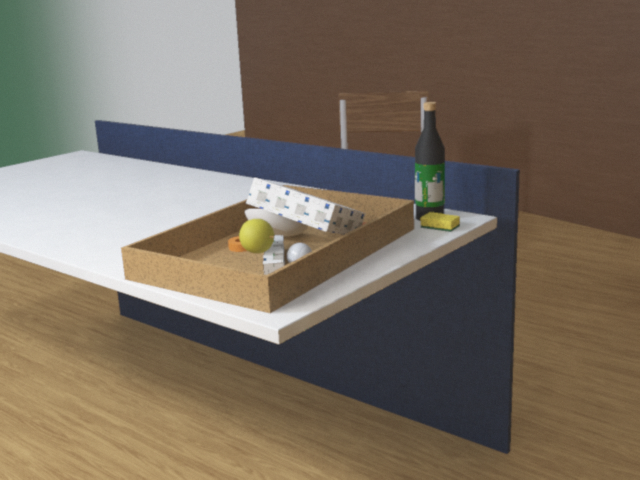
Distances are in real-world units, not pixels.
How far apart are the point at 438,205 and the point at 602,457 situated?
0.93m

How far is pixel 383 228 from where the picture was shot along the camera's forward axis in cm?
186.1

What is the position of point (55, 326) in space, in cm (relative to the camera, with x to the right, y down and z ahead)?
(-113.5, 37.1, 341.2)

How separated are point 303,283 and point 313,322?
0.348ft

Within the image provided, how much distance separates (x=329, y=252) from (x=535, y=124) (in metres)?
3.16

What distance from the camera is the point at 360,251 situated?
1.79m

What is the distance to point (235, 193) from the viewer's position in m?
2.42

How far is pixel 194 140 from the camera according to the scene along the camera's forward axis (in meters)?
2.87

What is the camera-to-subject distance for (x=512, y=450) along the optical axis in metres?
2.37

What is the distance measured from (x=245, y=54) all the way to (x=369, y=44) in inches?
61.62

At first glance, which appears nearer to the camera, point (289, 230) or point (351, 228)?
point (351, 228)

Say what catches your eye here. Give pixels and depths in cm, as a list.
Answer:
- bottle [429, 167]: 200.6 cm
- bowl [278, 222]: 188.0 cm

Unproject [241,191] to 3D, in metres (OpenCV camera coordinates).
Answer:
(-0.241, -0.149, 2.443)

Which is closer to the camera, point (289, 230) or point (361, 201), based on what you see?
point (289, 230)

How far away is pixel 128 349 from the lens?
316.0 cm

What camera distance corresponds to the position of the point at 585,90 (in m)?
4.22

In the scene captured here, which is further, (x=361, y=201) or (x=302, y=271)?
(x=361, y=201)

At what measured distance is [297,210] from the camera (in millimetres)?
1736
